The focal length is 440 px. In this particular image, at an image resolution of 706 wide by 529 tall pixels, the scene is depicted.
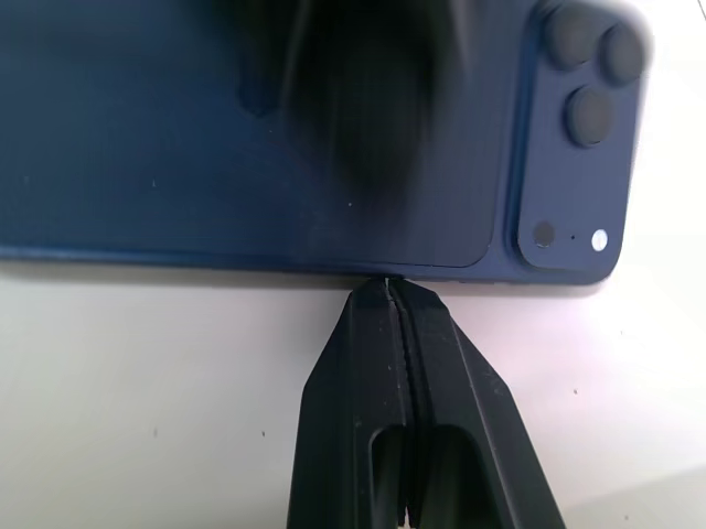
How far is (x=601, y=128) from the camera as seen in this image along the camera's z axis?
4.52 inches

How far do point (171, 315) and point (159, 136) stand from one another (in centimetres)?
3.5

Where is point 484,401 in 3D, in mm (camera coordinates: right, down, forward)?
(20, 20, 62)

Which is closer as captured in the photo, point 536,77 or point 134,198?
point 134,198

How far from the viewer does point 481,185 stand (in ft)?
0.336

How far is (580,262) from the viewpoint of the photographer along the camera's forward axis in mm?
115

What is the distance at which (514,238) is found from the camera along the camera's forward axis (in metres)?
0.107

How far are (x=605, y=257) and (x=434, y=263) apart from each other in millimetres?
57

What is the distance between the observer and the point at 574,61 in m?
0.109

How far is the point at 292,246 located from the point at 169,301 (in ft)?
0.090

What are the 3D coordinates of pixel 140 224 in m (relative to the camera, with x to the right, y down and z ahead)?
(-0.037, -0.007, 0.078)

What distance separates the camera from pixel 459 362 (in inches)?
2.56

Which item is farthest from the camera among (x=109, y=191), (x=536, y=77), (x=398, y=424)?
(x=536, y=77)

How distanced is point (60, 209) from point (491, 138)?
0.299ft

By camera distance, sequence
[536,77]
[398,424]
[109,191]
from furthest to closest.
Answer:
[536,77]
[109,191]
[398,424]

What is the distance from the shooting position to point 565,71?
11.0 cm

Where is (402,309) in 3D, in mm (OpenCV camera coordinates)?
(10, 8, 76)

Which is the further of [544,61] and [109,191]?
[544,61]

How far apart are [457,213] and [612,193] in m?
0.053

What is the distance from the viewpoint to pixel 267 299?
0.090 metres

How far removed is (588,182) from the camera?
11.5 centimetres

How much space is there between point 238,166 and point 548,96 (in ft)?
0.262

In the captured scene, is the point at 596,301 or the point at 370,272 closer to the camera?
the point at 370,272
